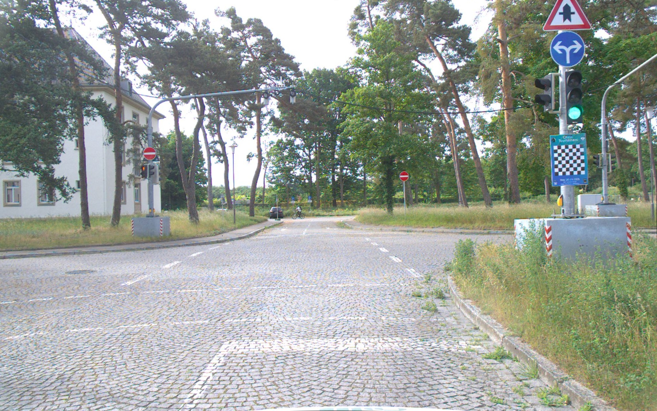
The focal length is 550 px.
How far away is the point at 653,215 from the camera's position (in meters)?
26.1

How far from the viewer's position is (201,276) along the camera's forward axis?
12.5 meters

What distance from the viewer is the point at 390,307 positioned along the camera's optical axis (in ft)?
27.0

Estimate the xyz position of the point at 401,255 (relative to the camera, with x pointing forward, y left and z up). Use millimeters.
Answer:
(15939, -1952, -1472)

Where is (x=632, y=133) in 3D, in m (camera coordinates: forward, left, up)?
(71.42, -38.60, 8.46)

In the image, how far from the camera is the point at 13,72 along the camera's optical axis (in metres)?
24.7

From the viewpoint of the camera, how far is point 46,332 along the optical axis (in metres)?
7.38

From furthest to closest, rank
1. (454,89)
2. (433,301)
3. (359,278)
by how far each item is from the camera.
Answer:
(454,89), (359,278), (433,301)

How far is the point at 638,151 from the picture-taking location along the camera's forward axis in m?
61.8

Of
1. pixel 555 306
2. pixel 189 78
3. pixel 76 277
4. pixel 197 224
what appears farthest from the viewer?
pixel 197 224

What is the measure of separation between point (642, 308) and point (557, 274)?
105 centimetres

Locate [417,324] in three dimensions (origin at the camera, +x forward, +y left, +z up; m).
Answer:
(7.15, -1.08, -1.51)

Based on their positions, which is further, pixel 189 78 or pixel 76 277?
pixel 189 78

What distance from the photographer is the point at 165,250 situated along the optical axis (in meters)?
20.8

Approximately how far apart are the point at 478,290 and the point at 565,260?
51.9 inches

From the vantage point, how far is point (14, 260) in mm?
19029

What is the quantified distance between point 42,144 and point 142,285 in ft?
46.2

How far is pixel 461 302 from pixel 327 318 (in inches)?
85.0

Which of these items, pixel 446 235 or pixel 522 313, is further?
pixel 446 235

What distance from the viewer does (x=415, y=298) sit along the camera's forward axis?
29.9 feet

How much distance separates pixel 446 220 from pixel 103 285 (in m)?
23.3

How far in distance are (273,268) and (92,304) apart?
4.72m
